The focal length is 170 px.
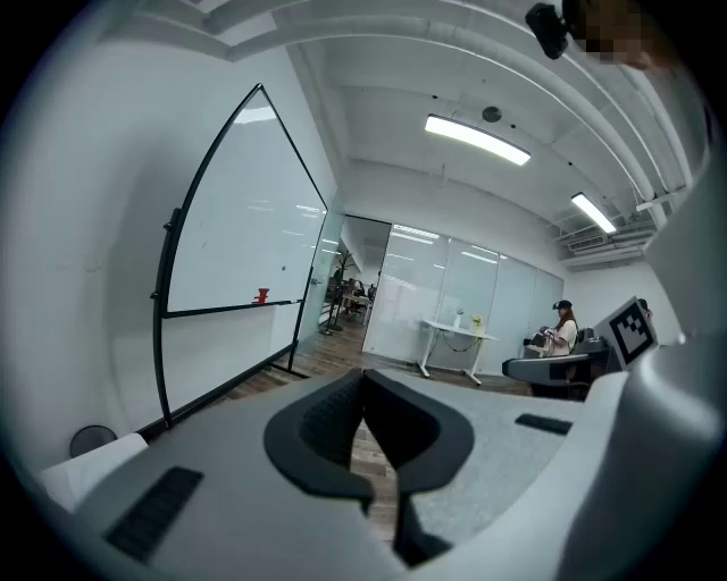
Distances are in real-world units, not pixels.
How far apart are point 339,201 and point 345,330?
9.139 feet

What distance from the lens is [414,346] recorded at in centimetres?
287.3

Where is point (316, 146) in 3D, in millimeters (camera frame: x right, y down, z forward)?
(-473, -1434, 1453)

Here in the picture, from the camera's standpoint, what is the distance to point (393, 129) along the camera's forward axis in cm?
206.6

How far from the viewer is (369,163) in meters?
2.97

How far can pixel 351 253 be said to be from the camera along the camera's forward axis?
11.775 feet

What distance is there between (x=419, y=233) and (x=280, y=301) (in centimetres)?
264.0

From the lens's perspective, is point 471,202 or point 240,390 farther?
point 471,202

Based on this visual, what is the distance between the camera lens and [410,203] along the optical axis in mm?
2912

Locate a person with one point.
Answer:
(560,329)

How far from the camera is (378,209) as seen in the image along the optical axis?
2951 mm

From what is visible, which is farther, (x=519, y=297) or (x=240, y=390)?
(x=519, y=297)

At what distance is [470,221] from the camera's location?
283.4 cm

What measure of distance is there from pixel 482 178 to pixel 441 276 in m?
1.95

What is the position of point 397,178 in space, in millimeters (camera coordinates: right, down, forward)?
(661, -2046, 2930)

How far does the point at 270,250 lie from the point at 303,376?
50.22 inches

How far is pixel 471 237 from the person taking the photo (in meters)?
2.83

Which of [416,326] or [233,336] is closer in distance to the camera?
[233,336]
